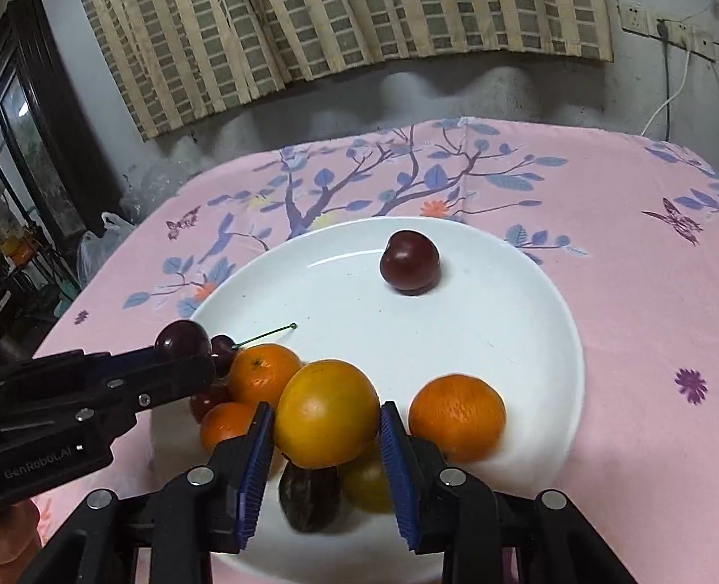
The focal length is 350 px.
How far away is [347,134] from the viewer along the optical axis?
3.006 ft

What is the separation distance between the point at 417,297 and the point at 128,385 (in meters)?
0.182

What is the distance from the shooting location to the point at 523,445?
0.444 feet

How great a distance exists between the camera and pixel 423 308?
226 millimetres

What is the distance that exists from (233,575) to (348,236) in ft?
0.803

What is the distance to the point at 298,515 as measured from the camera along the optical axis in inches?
4.78

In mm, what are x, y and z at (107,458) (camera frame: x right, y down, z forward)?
(-80, 52, 80)

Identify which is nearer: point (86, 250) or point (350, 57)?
point (350, 57)

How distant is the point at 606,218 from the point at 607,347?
0.148 metres

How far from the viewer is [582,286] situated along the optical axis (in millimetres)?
208

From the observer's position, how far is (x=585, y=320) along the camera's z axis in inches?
7.43

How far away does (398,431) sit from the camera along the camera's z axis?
0.328ft

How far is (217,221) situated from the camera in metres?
0.404

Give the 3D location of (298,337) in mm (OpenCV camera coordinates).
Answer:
(-42, 31, 234)

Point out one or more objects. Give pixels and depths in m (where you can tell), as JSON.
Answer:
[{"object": "yellow-orange fruit", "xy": [327, 412], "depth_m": 0.104}, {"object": "white plate", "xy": [523, 335], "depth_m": 0.181}, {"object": "dark shelf", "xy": [27, 126]}, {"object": "pink tablecloth", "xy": [664, 335]}, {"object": "dark plum", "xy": [409, 263], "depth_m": 0.222}, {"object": "dark fruit", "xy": [310, 498], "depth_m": 0.118}]

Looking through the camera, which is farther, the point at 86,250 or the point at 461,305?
the point at 86,250

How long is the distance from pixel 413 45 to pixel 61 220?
64.47 inches

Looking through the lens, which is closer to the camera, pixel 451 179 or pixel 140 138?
pixel 451 179
